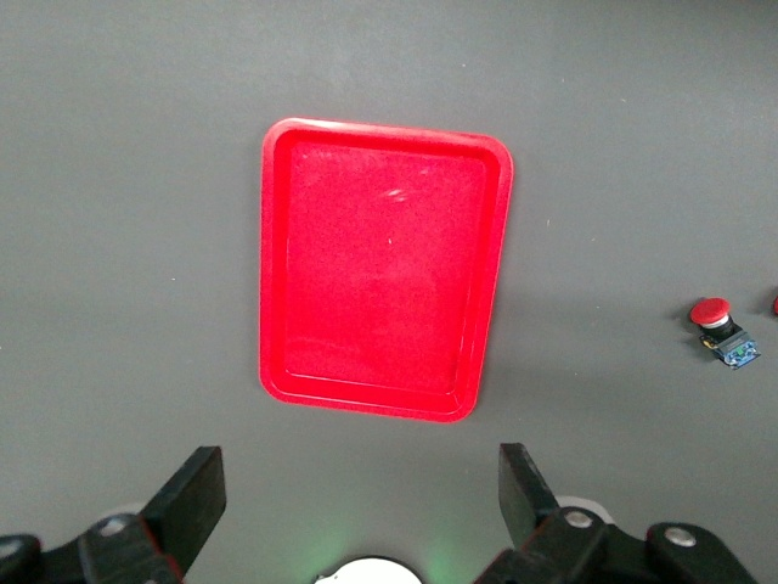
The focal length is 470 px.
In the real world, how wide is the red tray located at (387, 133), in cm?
Around 27.1 cm, I'd say.
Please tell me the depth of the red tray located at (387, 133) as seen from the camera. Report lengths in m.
The red tray located at (387, 133) sits about 0.498 m away.
